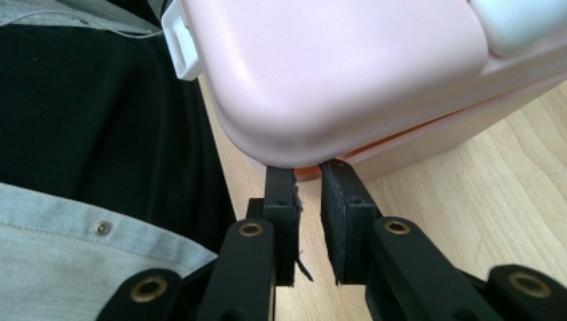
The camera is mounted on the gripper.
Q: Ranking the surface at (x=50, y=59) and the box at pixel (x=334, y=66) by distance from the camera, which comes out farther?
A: the surface at (x=50, y=59)
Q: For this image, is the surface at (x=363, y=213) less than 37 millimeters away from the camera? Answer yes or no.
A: no
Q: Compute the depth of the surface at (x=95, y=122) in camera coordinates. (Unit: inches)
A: 9.0 inches
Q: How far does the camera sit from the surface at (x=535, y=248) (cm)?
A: 20.0 centimeters
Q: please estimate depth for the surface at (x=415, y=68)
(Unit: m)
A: 0.076 meters
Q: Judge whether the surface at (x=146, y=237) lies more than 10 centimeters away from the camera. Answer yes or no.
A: yes
